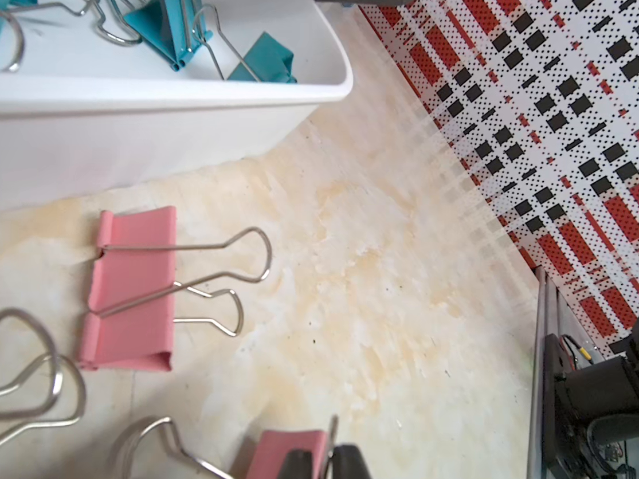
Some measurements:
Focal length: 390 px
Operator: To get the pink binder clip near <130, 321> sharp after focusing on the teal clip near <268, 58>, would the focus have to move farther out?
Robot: no
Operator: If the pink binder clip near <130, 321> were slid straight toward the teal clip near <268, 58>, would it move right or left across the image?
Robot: right
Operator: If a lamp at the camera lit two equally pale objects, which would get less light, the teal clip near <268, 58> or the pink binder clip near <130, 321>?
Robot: the teal clip
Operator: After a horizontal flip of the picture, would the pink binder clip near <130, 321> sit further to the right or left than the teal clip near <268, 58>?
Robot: right
